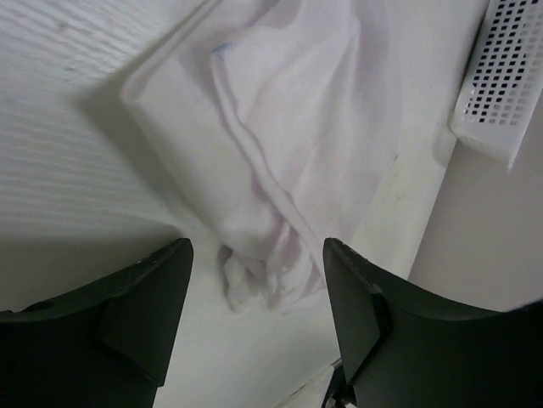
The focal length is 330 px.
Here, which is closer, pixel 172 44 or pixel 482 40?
pixel 172 44

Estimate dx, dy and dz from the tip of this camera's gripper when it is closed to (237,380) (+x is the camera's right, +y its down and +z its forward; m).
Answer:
(-0.015, 0.107, 0.089)

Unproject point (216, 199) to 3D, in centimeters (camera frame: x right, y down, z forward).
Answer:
(-2.2, -0.4, 15.2)

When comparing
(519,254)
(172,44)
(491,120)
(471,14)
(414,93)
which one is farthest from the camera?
(519,254)

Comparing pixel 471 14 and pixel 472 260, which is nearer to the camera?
pixel 471 14

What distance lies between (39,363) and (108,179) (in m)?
0.07

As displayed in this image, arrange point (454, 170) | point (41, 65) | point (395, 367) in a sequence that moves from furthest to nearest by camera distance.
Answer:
1. point (454, 170)
2. point (41, 65)
3. point (395, 367)

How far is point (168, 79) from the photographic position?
122mm

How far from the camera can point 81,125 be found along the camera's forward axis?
10.3cm

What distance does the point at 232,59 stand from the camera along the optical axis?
0.447 feet

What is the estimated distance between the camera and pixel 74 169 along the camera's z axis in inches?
4.16

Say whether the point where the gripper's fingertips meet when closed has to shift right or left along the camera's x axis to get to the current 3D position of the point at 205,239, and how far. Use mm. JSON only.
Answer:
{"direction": "left", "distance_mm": 25}

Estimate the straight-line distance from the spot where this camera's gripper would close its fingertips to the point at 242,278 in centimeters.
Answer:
5.7

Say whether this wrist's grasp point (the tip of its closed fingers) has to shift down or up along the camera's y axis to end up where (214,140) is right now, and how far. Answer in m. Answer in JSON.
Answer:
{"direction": "up", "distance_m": 0.047}

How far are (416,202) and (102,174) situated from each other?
520mm

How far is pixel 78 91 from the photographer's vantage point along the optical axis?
0.327ft

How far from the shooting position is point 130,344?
8.5cm

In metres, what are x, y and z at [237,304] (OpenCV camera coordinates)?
(-0.017, 0.060, 0.206)

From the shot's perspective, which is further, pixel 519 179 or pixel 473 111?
pixel 519 179

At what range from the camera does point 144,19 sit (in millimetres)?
109

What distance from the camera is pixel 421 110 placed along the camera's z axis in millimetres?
397

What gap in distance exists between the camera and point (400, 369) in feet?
0.21

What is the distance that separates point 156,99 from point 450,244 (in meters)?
0.75

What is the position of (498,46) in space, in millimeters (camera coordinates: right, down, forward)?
(349, -243, 490)

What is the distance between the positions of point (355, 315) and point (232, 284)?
0.358ft

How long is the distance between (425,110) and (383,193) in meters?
0.13

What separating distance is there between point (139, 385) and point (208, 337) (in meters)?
0.11
